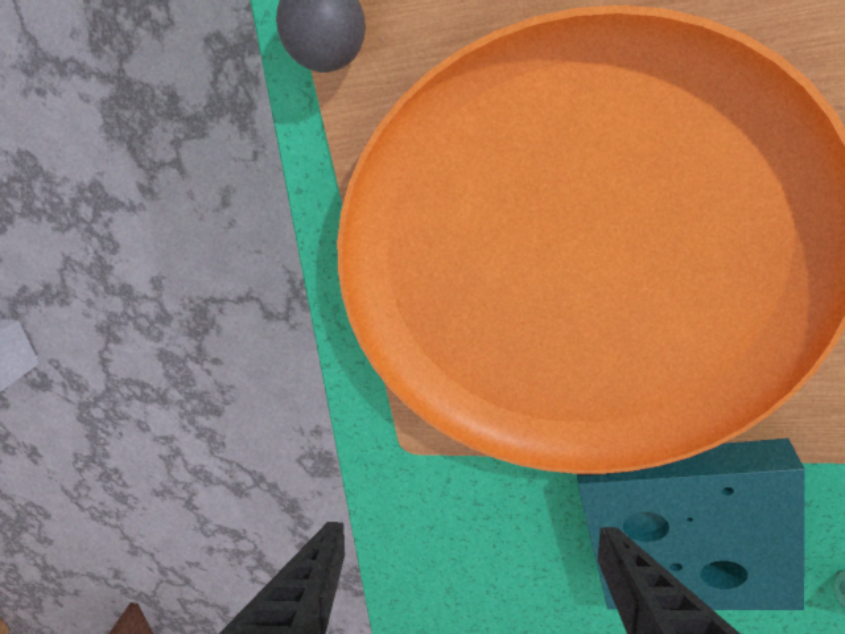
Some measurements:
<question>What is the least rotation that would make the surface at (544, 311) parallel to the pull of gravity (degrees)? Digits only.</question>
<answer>90</answer>
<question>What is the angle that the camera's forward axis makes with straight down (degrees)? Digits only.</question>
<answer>32</answer>
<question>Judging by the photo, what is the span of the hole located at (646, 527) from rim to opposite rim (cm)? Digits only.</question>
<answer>3</answer>
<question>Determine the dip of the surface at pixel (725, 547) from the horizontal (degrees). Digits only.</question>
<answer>0</answer>
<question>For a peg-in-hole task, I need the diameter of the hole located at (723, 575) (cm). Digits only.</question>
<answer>3</answer>
